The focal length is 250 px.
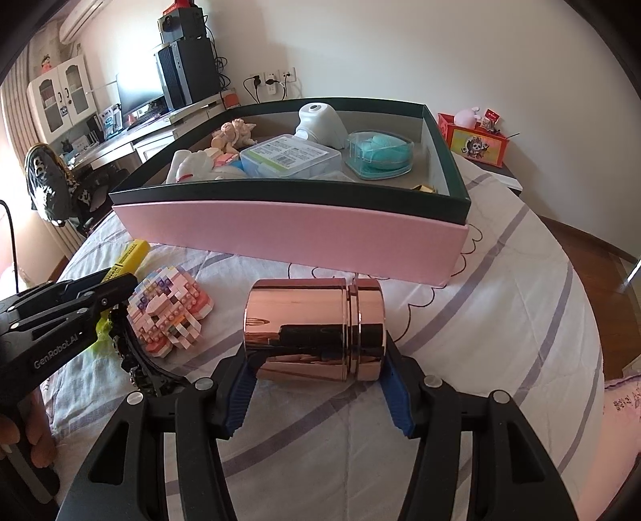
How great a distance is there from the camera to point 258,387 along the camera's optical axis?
0.108 metres

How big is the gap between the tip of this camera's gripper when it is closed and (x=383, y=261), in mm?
57

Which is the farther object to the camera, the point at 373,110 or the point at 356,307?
the point at 373,110

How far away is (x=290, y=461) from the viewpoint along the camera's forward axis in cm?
8.4

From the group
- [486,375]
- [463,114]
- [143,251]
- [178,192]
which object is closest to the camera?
[486,375]

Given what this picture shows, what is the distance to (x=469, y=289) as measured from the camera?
12.8 cm

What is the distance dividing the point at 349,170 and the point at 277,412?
0.702 feet

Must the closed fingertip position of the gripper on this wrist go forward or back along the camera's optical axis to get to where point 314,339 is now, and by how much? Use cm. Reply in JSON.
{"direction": "back", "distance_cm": 4.0}

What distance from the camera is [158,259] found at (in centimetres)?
17.6

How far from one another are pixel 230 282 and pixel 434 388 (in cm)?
13.0

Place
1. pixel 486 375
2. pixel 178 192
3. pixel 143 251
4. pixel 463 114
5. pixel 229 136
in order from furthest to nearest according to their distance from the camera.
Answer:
pixel 463 114, pixel 229 136, pixel 143 251, pixel 178 192, pixel 486 375

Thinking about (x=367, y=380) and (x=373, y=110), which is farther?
(x=373, y=110)

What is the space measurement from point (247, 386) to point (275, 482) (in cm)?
4.8

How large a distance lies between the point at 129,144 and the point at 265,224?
1.279 m

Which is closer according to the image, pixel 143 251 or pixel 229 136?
pixel 143 251

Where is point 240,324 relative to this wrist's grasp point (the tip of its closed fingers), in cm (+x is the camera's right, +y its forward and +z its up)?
(-4.3, 0.3, 0.8)

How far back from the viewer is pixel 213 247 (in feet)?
0.560

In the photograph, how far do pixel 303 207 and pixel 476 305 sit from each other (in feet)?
0.367

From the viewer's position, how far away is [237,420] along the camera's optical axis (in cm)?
7.1

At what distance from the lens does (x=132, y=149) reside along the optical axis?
851 mm

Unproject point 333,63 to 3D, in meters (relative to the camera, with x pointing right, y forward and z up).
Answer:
(0.088, 0.883, 1.034)

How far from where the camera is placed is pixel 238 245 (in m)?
0.160

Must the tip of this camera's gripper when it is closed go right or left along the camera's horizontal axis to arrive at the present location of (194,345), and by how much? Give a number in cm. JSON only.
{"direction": "left", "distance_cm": 7.0}

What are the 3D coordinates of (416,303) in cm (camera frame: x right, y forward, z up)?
(5.6, 12.9, -1.6)

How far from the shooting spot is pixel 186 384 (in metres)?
0.108

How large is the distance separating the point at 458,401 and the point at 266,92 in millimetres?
1454

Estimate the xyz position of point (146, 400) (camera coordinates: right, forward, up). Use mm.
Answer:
(-57, 61, -43)
